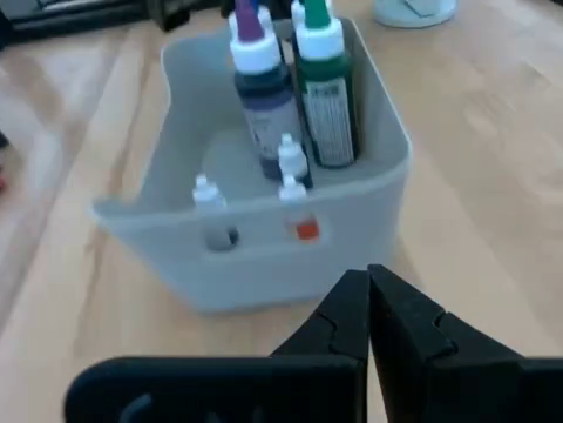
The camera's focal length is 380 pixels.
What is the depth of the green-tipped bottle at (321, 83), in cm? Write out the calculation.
Physical size ≈ 3.0 cm
Opposite edges: (301, 86), (351, 81)
Apparent size = √((351 - 301)² + (86 - 81)²) = 50 px
Distance = focal length · physical size / apparent size = 380 · 3.0 / 50 = 22.8 cm
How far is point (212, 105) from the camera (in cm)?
29.4
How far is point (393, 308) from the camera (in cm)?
7.7
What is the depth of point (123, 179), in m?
0.30
